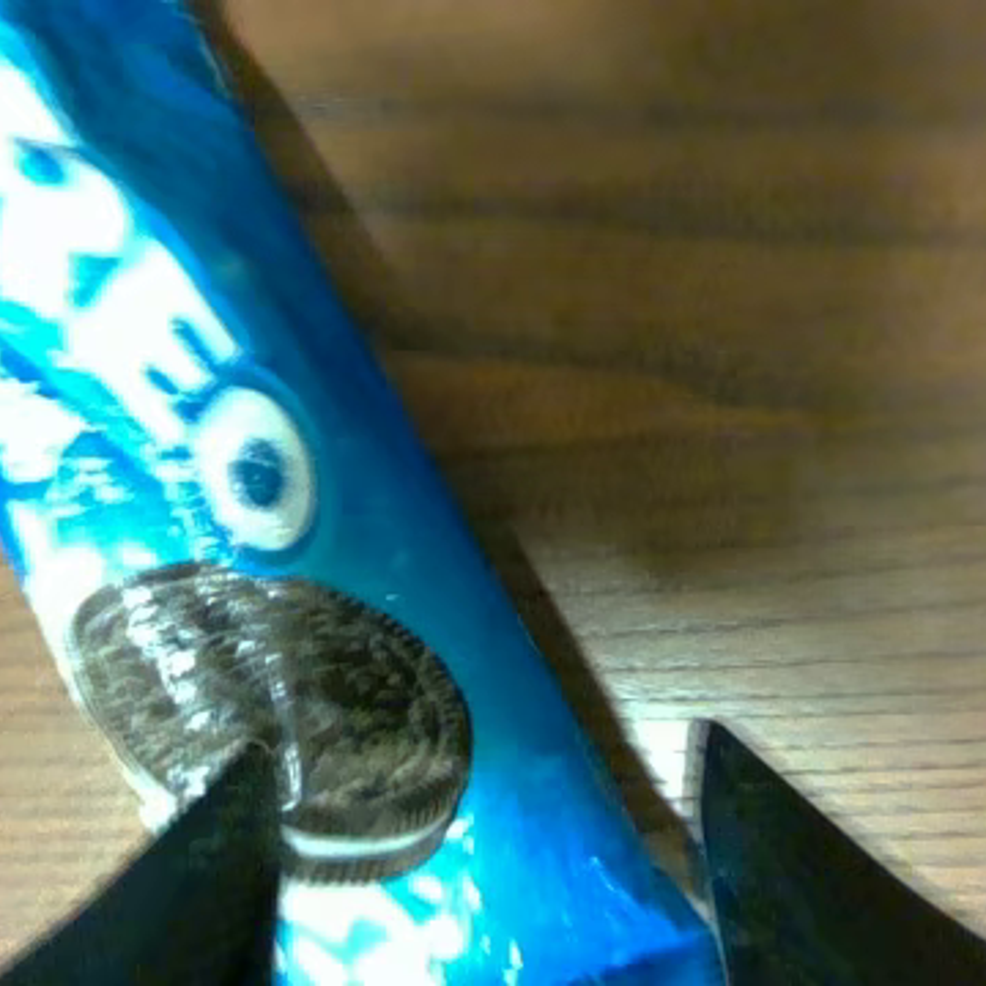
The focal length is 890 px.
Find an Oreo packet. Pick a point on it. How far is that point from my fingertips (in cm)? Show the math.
Where the fingertips would meet: at (464, 815), depth ~ 9.5 cm
Oreo packet: at (15, 176), depth ~ 8.9 cm
Forward = object depth - fingertip depth = 8.9 - 9.5 = -0.6 cm
Right of the fingertips ~ -4.5 cm
Down from the fingertips ~ -6.6 cm
Straight-line distance = sqrt(forward**2 + right**2 + down**2) = sqrt((-0.6)**2 + (-4.5)**2 + (-6.6)**2) = 8.0 cm
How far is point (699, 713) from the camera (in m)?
0.12
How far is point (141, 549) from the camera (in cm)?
9.8
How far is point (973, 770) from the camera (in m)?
0.12
